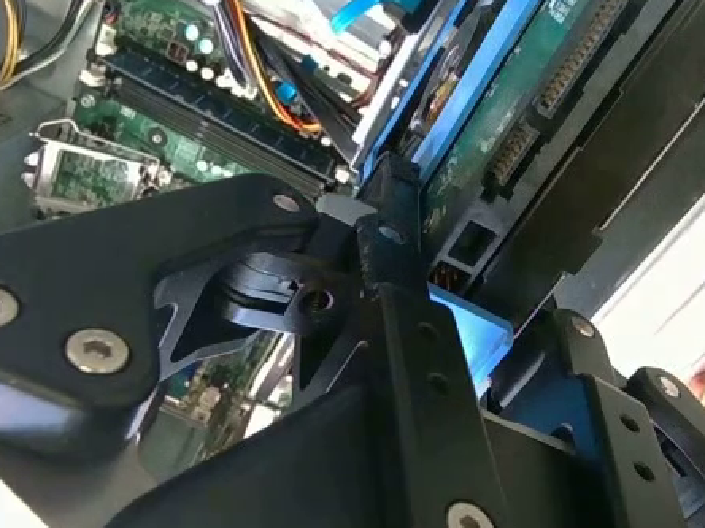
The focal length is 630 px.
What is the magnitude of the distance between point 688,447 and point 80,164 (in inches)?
15.07

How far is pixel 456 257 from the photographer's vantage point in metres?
0.127

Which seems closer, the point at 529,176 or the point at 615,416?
the point at 615,416

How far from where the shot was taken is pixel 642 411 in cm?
9.9

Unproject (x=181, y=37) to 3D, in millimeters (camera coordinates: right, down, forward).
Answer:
(-92, -123, 347)

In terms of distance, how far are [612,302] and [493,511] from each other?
386mm

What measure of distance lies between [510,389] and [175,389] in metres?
0.370

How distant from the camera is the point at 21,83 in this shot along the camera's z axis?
0.386m

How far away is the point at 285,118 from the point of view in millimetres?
325

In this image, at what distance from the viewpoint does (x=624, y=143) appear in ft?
0.351

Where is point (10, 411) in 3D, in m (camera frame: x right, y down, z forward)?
(-0.035, 0.015, 0.067)

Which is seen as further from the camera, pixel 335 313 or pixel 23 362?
pixel 335 313

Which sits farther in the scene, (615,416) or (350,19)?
(350,19)

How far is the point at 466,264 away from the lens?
126mm

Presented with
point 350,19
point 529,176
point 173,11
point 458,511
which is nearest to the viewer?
point 458,511

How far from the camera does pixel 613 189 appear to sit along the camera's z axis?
0.111 m

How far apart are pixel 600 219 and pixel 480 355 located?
1.45 inches

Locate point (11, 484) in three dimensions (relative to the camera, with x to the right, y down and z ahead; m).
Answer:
(-0.034, 0.022, 0.066)

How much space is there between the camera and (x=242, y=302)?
10.9cm

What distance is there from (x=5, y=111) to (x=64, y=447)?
34.8 cm

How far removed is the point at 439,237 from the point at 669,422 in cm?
5.5

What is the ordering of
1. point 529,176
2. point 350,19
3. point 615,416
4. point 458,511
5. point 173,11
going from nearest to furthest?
point 458,511 < point 615,416 < point 529,176 < point 350,19 < point 173,11

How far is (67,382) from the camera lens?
0.222ft
